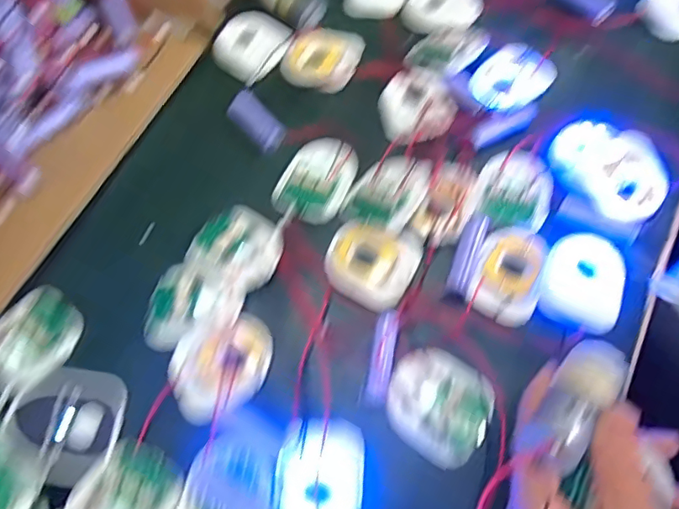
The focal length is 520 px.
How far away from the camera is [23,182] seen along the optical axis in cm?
36.1

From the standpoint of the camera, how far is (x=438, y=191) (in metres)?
0.365

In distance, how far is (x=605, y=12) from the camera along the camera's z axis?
0.422 m

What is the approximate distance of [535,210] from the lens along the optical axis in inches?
13.94

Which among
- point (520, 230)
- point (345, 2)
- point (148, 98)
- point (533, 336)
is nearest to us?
point (533, 336)

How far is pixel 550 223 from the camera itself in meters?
0.351

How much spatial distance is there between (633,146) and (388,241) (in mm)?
178

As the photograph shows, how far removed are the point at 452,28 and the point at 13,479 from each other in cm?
43.4

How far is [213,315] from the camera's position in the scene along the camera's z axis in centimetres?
33.0

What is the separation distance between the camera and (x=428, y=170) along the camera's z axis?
0.371m

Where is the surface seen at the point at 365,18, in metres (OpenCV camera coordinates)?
(0.023, -0.205, 0.455)

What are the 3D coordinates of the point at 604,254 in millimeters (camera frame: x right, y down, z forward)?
(169, 0, 334)

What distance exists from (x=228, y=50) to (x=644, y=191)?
1.096 ft

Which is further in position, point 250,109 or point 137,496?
point 250,109

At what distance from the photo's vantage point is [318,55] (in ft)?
1.428

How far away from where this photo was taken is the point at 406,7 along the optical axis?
17.84 inches

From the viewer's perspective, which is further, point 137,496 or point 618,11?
point 618,11

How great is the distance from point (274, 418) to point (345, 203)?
0.492 ft

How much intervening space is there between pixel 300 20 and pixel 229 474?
365 mm

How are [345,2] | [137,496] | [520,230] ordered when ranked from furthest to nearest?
[345,2], [520,230], [137,496]

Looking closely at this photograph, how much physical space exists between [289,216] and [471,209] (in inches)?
4.91

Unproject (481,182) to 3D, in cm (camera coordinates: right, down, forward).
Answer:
(10.0, -5.0, 36.7)

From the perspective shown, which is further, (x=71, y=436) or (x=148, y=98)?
(x=148, y=98)
